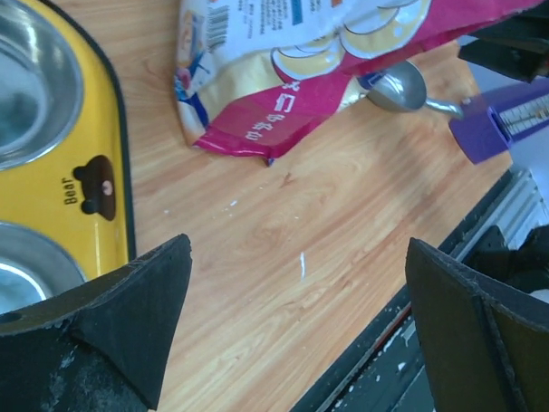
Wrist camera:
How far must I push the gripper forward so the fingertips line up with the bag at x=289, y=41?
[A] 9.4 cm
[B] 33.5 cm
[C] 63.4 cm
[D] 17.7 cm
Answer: [D]
